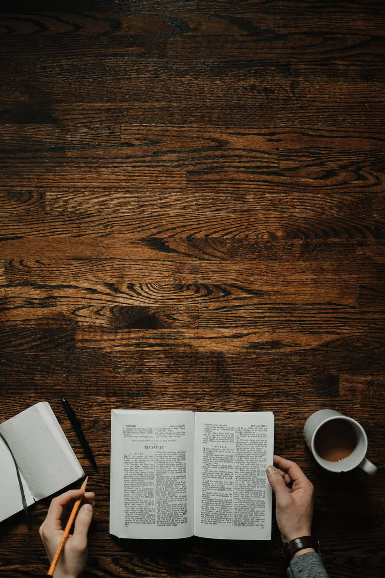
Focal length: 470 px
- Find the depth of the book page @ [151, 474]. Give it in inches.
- 30.4 inches
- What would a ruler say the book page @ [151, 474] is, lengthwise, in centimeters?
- 20.9 centimeters
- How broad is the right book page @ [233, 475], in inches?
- 4.7 inches
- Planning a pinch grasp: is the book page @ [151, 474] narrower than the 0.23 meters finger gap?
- yes
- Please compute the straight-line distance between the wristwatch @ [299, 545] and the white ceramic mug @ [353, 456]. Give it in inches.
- 6.2 inches
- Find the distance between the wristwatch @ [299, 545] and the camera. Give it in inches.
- 27.9 inches
